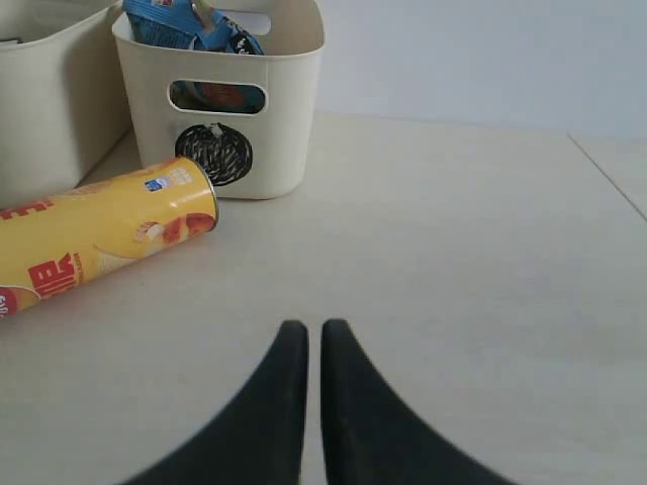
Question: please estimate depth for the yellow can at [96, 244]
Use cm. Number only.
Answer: 34.5

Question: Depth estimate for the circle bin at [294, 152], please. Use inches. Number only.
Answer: 18.4

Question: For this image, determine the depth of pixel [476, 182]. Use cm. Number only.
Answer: 54.7

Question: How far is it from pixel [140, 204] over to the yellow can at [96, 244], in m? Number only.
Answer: 0.041

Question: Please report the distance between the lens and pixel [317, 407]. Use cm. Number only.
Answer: 11.2

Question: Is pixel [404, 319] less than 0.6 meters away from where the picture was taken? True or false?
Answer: true

